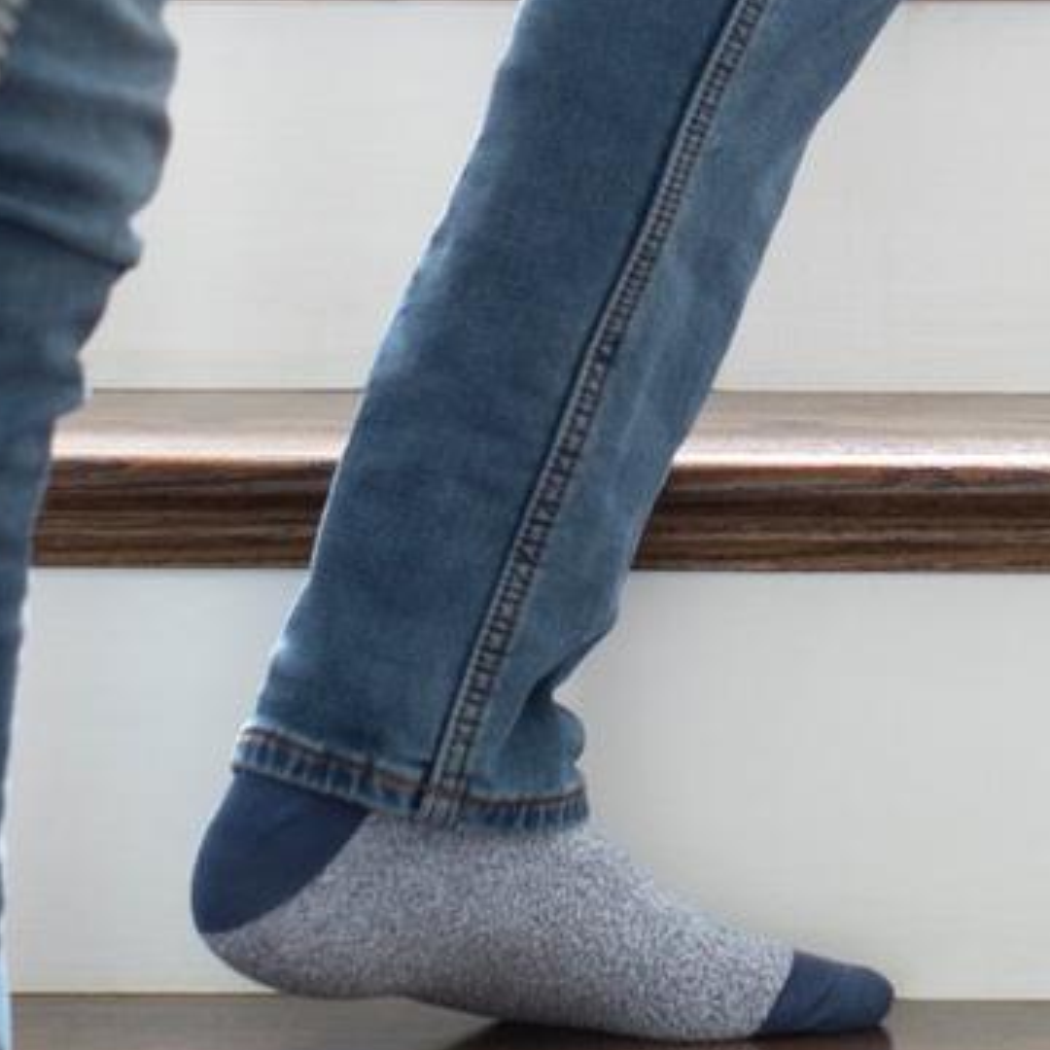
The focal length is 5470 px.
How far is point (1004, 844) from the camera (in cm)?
221.4
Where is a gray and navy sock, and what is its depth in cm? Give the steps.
Position in the image: (494, 928)
Edge pixels: (202, 864), (885, 1010)
Apparent size = √((885 - 202)² + (1010 - 864)²) = 698 px
Physical size ≈ 26.8 cm
Distance from the camera = focal length · physical size / apparent size = 5470 · 26.8 / 698 = 210.0 cm
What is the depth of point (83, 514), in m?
2.209
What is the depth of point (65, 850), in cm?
221.5
